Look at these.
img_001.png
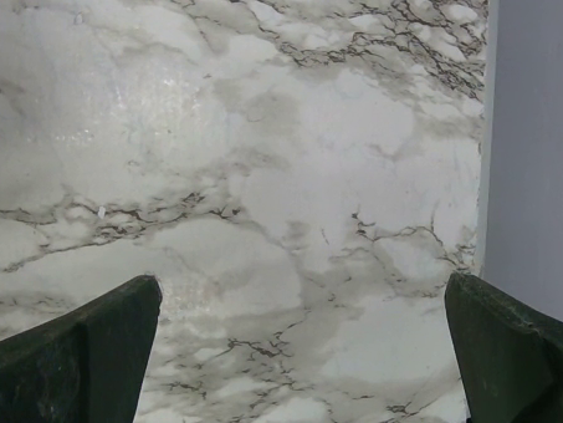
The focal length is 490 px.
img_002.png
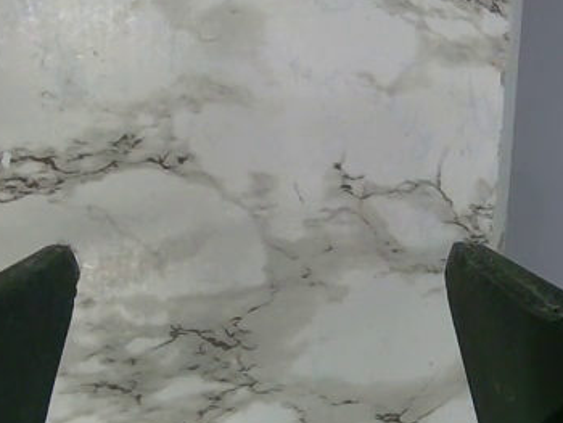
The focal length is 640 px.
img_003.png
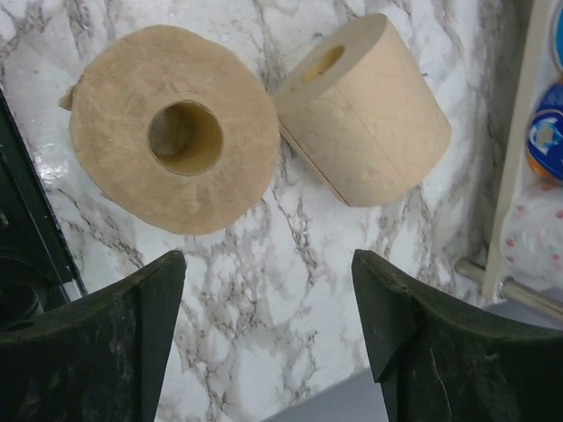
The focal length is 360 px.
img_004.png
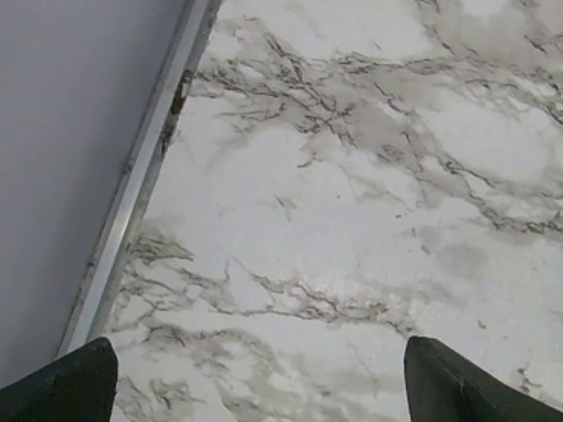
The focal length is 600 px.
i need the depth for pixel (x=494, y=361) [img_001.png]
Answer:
4.2 in
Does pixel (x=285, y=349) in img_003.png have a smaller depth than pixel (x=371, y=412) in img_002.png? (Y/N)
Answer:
N
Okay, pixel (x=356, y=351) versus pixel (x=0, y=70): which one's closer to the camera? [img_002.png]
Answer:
pixel (x=0, y=70)
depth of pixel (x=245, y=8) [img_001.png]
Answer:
9.2 in
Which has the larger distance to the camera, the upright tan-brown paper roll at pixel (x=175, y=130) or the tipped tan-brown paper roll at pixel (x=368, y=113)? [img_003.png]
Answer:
the upright tan-brown paper roll
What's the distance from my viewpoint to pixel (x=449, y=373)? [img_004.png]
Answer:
4.4 in
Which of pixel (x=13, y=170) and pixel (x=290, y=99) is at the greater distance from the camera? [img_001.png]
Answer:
pixel (x=290, y=99)
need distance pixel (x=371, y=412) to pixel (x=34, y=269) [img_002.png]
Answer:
8.1 in
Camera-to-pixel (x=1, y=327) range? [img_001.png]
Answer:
8.3 in
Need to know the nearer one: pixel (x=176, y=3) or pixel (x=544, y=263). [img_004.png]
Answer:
pixel (x=544, y=263)
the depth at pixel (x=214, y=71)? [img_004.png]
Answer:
15.9 in
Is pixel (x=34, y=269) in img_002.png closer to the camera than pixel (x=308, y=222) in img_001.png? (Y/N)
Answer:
Y
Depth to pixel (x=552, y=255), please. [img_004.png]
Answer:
13.4 in
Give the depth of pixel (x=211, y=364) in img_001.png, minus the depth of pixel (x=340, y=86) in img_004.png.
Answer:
-5.7 in
